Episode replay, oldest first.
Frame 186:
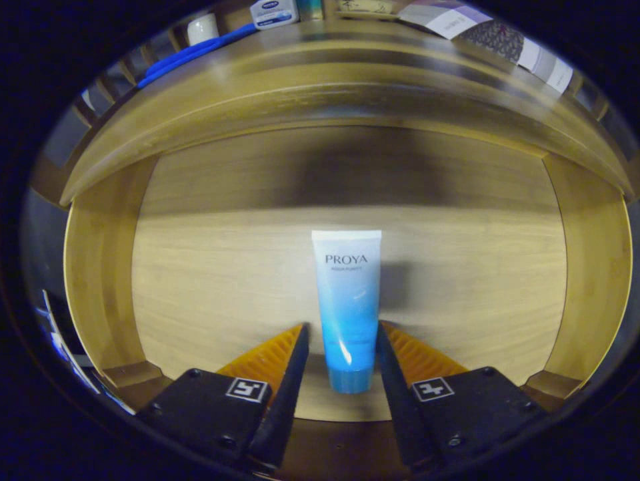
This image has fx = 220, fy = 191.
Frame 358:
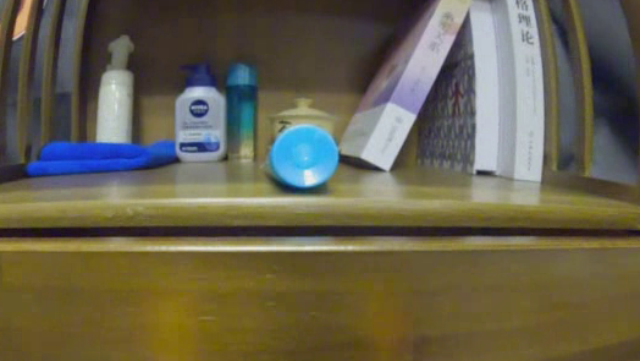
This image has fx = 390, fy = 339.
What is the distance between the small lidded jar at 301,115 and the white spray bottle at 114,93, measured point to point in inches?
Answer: 10 inches.
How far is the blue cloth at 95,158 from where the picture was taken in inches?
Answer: 14 inches.
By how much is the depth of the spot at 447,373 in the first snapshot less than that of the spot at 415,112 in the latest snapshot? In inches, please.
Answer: 11 inches.
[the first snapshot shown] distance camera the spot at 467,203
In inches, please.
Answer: 6 inches.
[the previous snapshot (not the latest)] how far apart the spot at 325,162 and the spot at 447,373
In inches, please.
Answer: 7 inches.
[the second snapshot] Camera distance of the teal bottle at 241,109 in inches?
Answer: 19 inches.
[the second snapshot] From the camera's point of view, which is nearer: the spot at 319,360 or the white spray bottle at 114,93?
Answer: The spot at 319,360.
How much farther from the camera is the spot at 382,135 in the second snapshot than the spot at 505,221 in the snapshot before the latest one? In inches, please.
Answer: 9 inches.
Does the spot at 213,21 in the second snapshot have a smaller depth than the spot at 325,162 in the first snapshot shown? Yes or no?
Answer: No.
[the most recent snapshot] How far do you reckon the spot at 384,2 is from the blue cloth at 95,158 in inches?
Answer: 18 inches.
